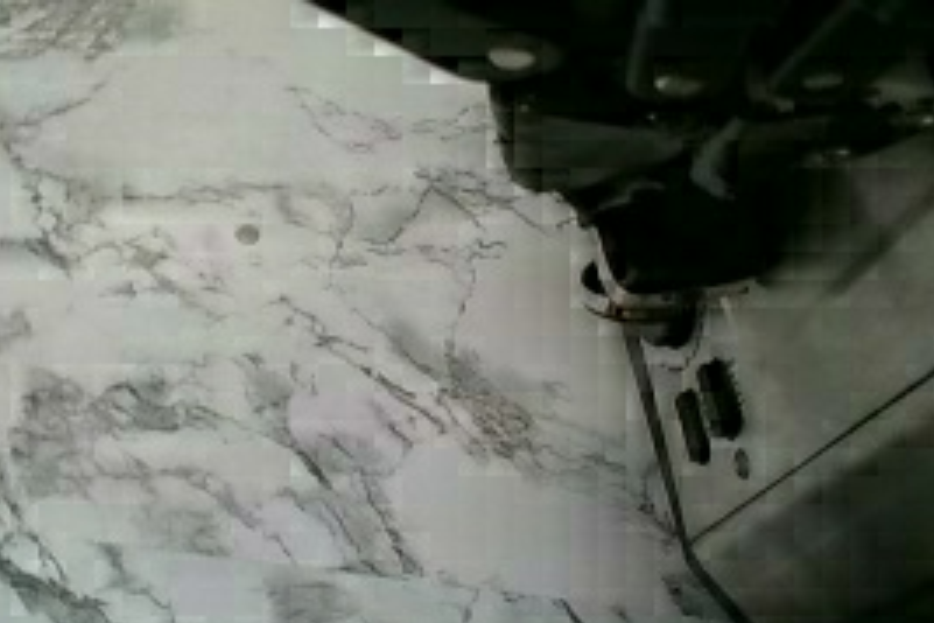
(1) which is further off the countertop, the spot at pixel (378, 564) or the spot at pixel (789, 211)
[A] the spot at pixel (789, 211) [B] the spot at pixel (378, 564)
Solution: A
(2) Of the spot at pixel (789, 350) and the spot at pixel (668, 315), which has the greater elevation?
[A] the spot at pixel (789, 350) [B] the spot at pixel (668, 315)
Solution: A
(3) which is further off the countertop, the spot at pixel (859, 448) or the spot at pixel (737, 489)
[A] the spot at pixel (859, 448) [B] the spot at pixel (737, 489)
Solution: A
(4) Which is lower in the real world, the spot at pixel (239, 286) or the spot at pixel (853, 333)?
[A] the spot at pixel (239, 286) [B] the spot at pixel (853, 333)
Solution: A
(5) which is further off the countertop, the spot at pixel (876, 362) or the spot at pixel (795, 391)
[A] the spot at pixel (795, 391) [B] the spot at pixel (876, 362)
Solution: B
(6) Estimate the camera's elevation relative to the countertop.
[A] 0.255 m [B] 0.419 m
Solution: A
